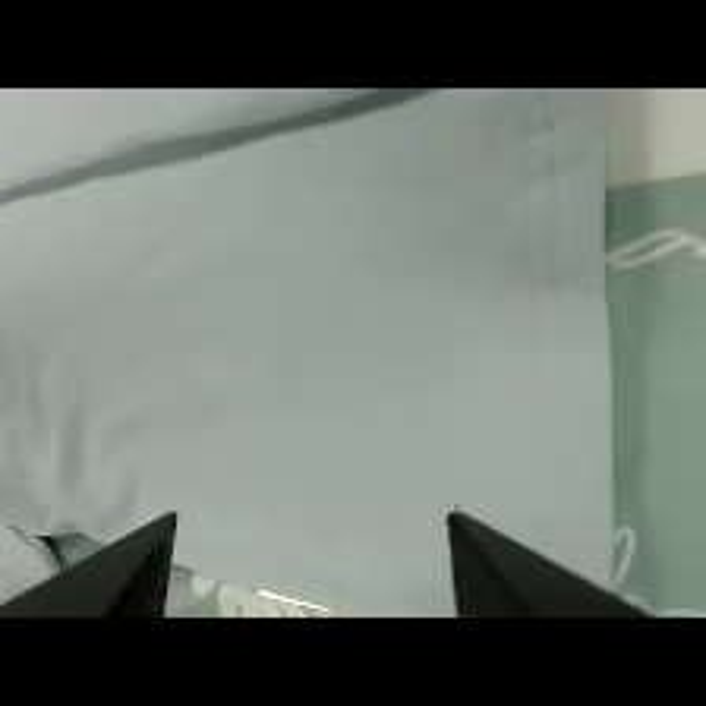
Query: Which is further into the scene, pixel (187, 351) or pixel (641, 323)?
Result: pixel (187, 351)
Query: Of the two, pixel (237, 127) and pixel (171, 452), which one is farther back?
Result: pixel (171, 452)
Query: Is pixel (461, 568) more than 7.4 centimetres from where the picture was taken?
Result: yes
Query: Give me the depth of pixel (559, 540).
Result: roughly 26.1 centimetres
Query: is pixel (316, 237) further away than 20 centimetres from cam
Result: yes
